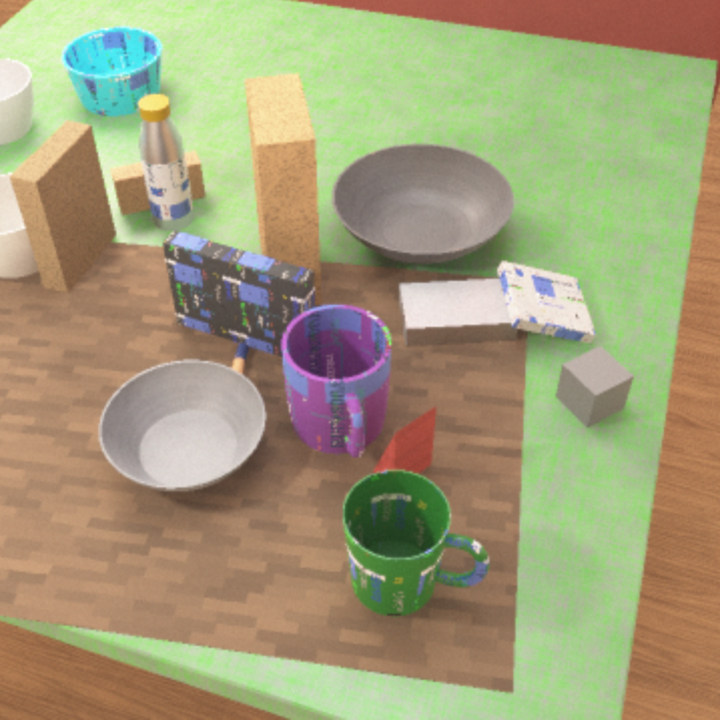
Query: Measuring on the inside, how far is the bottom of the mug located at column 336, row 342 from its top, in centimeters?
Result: Approx. 9cm.
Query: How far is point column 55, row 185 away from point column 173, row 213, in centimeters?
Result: Approx. 15cm.
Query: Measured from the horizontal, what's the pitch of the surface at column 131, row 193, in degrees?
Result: Approx. 90°.
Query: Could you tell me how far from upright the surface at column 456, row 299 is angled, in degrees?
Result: Approx. 90°.
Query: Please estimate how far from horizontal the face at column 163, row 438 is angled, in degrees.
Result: Approx. 0°.
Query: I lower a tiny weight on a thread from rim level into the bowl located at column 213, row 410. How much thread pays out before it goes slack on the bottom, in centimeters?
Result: Approx. 4cm.
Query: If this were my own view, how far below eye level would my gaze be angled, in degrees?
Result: Approx. 46°.
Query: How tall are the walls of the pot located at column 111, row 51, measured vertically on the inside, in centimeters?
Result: Approx. 5cm.
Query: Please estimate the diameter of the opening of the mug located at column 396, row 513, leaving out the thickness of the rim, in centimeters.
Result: Approx. 7cm.
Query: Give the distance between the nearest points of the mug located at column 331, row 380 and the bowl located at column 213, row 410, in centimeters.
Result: Approx. 2cm.
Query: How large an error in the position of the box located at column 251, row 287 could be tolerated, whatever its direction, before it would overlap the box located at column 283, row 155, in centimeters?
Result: Approx. 3cm.
